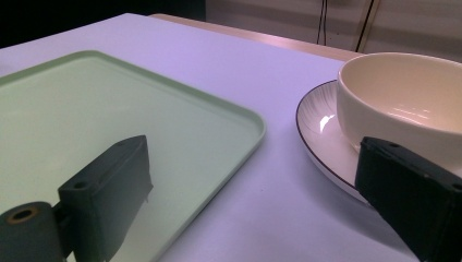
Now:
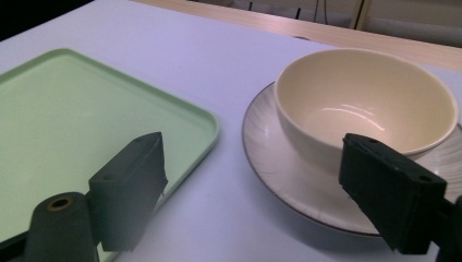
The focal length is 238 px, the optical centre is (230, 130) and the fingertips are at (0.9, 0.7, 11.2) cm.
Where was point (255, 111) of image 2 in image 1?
[304, 111]
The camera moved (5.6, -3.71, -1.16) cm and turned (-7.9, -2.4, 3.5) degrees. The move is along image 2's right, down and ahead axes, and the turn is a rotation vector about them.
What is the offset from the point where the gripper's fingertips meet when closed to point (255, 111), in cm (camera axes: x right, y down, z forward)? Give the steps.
In image 1: (304, 111)
Lens distortion: small
With the camera's turn undone = (304, 111) rotated by (7.9, 2.4, -3.5) degrees = (315, 72)
Disparity in x = 315 − 255 = 60 px
Pixels from centre = 315 − 230 = 85 px
Depth = (focal length × move right − pixels from centre × move ahead) ÷ disparity = (238 × 5.6 − 85 × (-1.16)) ÷ 60 = (1332.8 − (-98.6)) ÷ 60 = 1431.4 ÷ 60 = 23.9 cm
Right of the camera = (x − centre x) × depth ÷ focal length = (255 − 230) × 23.9 ÷ 238 = 2.5 cm
Down from the camera = (y − centre y) × depth ÷ focal length = (111 − 130) × 23.9 ÷ 238 = -1.9 cm
From the fingertips = (right, down, depth) − fingertips = (2.5, -1.9, 23.9) − (0.9, 0.7, 11.2) = (1.6, -2.6, 12.7) cm
Between the fingers? no
